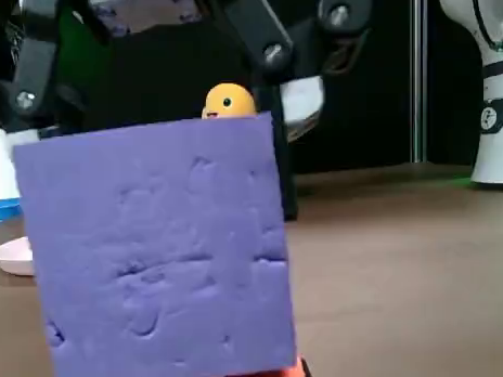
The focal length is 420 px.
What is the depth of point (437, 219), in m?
0.54
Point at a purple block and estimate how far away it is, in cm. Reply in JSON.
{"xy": [154, 221], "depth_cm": 9.2}
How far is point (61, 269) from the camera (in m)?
0.09
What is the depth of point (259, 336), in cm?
9.6
